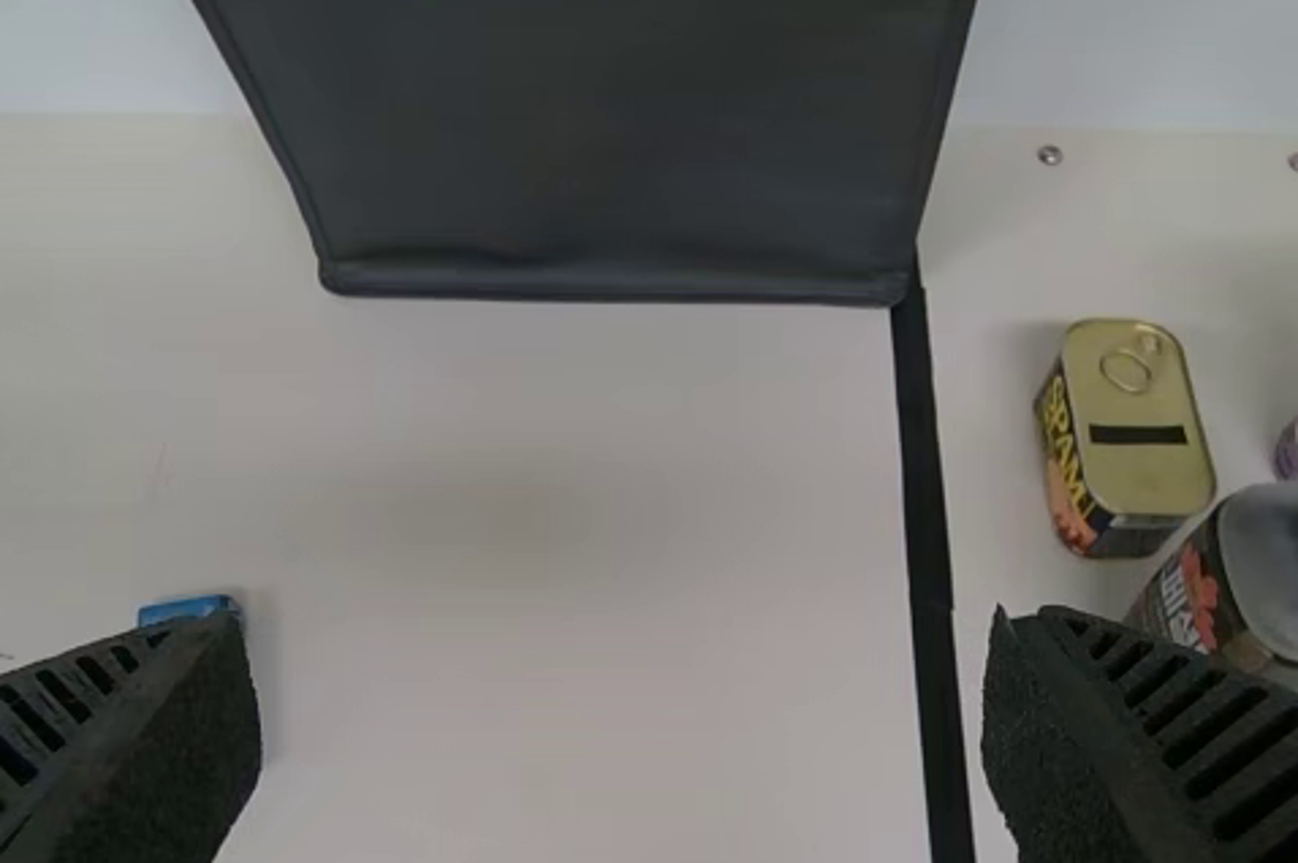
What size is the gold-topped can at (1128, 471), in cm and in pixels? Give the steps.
Actual size ≈ 11.0 cm
Endpoints: (1103, 320), (1142, 553)
Size in pixels = √((1142 − 1103)² + (553 − 320)²) = 236 px
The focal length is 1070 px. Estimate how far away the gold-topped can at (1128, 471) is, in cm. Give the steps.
Distance = focal length × actual size / size in pixels = 1070 × 11.0 / 236 = 49.9 cm
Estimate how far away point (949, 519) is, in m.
0.493
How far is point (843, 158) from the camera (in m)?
0.463
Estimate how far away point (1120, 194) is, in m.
0.578
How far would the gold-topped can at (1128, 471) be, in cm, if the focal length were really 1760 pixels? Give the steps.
Distance = focal length × actual size / size in pixels = 1760 × 11.0 / 236 = 82.0 cm
